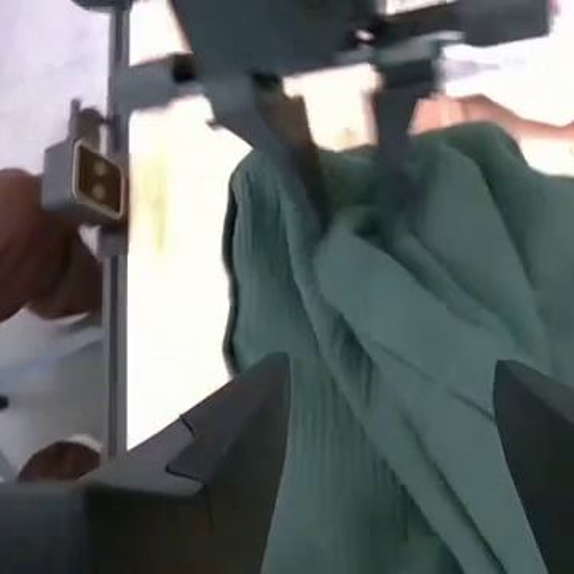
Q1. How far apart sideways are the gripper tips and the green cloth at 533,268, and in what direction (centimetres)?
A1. 8 cm right

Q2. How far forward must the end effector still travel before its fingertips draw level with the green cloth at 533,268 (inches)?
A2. 6 in

